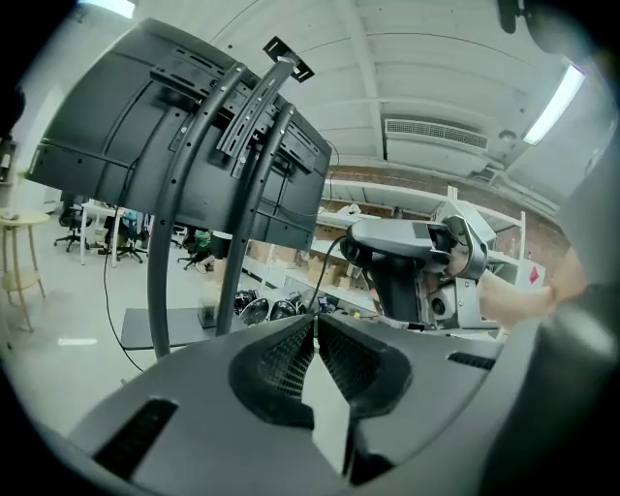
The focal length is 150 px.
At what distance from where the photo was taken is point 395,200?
5.634 ft

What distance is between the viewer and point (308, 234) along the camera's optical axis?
747mm

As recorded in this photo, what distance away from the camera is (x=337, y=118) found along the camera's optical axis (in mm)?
1720

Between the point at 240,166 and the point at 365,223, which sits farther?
the point at 240,166

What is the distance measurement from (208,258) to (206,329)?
2.46m

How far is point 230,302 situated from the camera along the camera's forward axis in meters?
0.41

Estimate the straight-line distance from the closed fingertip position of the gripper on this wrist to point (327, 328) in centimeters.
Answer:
1.7

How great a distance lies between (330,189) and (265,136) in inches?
67.79

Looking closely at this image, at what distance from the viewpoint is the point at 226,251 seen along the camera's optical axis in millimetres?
2094

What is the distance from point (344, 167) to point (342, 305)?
235.1 cm

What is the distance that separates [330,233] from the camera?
2.39 meters

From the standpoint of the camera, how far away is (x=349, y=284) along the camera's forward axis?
1723 millimetres

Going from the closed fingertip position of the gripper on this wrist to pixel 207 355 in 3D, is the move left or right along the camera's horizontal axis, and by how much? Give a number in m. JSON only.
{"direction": "left", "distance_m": 0.055}

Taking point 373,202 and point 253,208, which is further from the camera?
point 373,202

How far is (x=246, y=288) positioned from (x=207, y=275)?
0.77 m

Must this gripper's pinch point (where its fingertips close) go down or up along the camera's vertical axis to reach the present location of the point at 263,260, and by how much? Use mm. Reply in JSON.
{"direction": "down", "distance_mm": 276}

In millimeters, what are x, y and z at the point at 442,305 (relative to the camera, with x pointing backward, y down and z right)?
(-112, 61, 132)

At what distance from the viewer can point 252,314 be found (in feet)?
4.30

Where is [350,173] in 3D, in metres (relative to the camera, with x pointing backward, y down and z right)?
(-2.392, -1.248, 0.691)

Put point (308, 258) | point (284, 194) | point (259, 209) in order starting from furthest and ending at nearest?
point (308, 258)
point (284, 194)
point (259, 209)

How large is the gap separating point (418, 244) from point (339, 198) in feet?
7.88

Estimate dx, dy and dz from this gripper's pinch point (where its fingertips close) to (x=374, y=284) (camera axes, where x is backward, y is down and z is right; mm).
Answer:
(-45, -9, 64)

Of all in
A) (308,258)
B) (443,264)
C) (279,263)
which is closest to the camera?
(443,264)

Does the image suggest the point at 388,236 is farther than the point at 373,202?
No

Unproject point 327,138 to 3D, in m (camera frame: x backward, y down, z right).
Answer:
(-2.202, -1.845, 0.294)

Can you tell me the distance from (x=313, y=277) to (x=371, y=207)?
54.95 inches

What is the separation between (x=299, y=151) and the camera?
21.04 inches
